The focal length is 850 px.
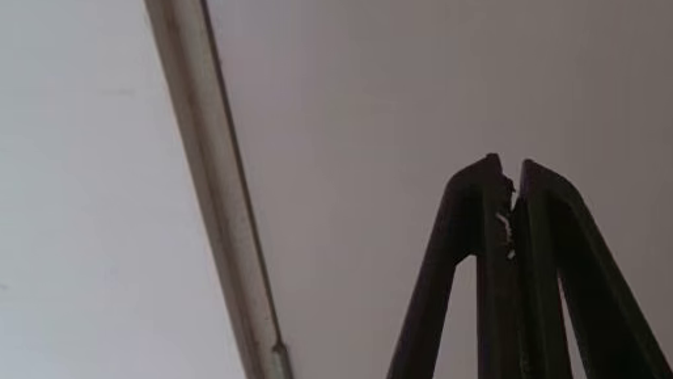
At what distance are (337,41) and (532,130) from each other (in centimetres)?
19.7

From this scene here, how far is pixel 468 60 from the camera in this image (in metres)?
0.740

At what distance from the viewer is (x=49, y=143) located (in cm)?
83.6

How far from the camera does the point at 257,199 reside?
34.83 inches

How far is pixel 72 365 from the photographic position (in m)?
1.063

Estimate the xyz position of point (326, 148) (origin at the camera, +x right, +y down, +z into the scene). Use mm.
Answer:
(-6, -38, 827)

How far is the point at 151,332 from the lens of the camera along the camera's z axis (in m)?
1.004

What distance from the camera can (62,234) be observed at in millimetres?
914

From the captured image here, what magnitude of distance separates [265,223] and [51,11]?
29.3cm

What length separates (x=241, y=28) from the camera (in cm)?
75.1

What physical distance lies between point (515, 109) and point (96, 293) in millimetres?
506

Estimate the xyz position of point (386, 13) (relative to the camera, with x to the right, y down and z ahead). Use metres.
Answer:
(0.045, -0.146, 0.720)

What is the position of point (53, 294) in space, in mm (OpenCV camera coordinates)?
(-309, 117, 979)

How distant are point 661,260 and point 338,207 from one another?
0.348m

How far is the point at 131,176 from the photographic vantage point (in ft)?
2.790

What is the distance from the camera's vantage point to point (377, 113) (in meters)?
0.790

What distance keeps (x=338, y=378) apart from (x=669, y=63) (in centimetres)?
57.0

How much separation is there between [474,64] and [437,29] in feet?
0.155
